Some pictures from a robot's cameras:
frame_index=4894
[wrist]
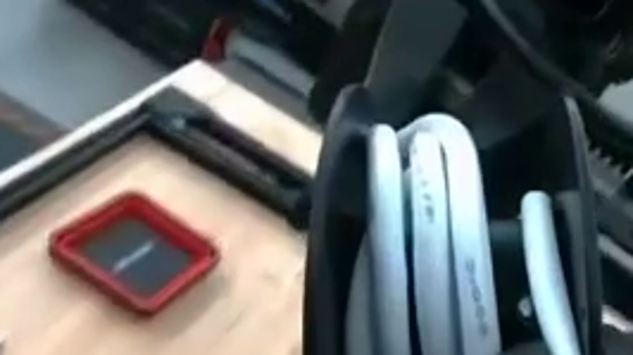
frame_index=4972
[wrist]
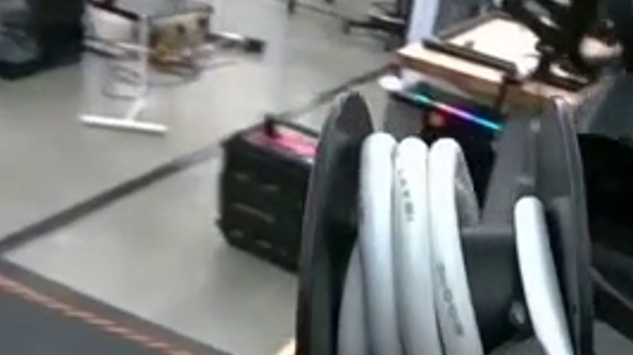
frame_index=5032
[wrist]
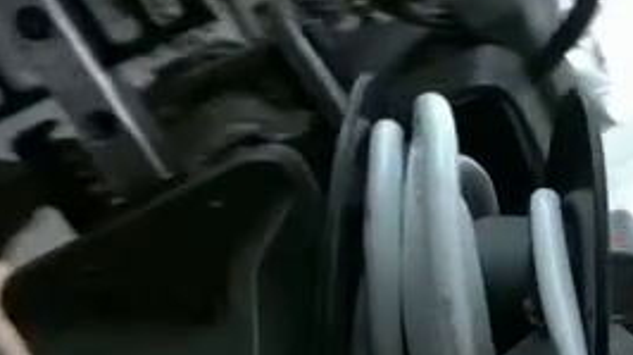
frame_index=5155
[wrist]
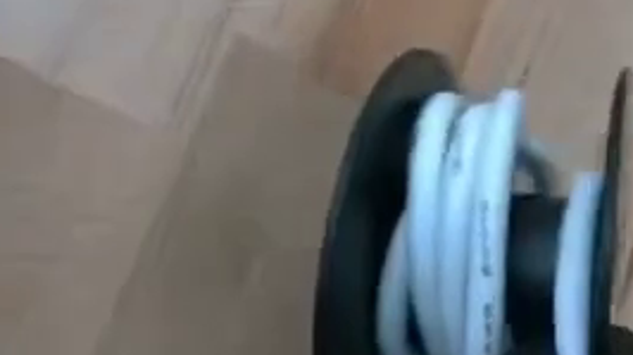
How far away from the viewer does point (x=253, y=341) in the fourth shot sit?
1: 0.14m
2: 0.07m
1
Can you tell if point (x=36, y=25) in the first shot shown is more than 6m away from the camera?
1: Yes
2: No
2
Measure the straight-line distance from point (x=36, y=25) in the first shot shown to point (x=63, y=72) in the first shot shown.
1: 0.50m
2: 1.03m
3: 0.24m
3
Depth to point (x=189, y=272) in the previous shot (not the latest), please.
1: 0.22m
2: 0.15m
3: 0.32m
2
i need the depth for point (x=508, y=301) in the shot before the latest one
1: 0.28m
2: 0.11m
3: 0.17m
2
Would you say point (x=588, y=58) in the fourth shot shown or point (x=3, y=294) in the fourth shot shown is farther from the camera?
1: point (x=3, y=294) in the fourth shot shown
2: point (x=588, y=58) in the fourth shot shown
2
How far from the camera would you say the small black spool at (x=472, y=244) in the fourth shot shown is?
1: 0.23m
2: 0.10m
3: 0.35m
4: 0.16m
2
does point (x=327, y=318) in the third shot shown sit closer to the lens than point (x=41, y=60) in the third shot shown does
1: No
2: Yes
2
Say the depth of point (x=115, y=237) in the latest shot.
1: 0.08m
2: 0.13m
2
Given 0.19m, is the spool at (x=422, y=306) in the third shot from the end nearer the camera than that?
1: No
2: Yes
2
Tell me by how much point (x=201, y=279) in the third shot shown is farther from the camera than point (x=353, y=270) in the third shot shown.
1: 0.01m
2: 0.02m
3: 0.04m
3
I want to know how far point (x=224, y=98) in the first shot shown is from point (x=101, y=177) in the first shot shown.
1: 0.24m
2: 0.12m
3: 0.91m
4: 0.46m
1
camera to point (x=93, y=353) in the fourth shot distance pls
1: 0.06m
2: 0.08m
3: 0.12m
3
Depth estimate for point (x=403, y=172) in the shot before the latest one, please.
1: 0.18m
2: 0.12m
2
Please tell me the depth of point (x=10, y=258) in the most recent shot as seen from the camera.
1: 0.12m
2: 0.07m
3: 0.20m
1
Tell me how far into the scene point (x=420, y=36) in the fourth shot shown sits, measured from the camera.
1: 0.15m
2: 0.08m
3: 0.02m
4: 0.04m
1
